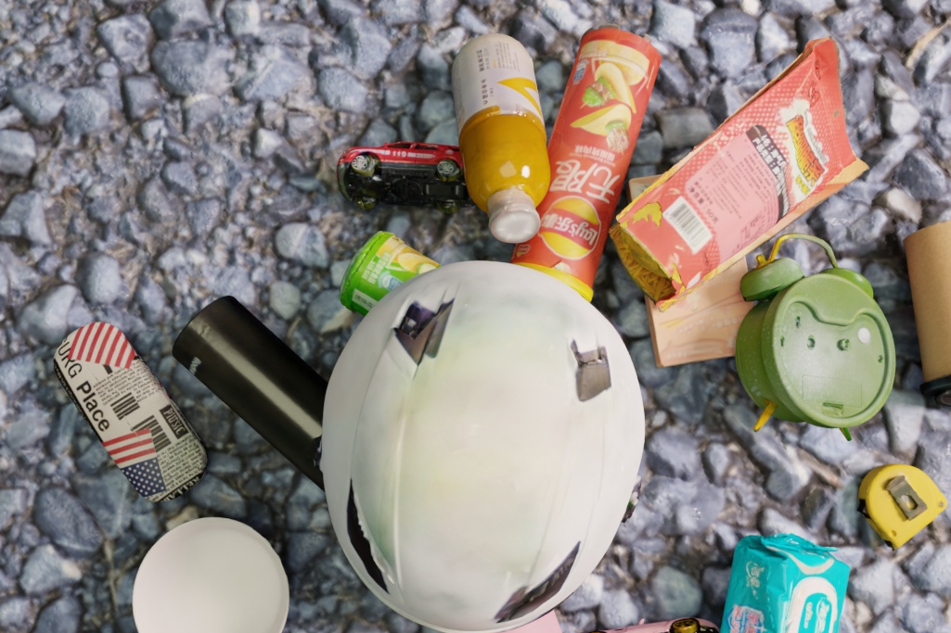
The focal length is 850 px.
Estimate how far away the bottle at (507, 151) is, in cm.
65.7
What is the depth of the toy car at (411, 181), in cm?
70.1
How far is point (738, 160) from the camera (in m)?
0.608
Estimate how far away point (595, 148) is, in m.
0.645
